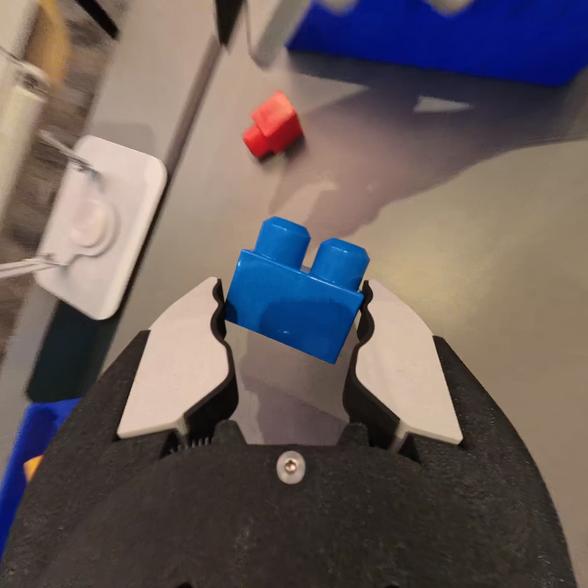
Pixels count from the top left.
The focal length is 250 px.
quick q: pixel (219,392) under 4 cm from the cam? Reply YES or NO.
NO
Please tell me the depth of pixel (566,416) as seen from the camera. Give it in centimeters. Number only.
19.4
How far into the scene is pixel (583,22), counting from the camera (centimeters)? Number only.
15.9
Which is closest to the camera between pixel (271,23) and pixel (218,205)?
pixel (271,23)
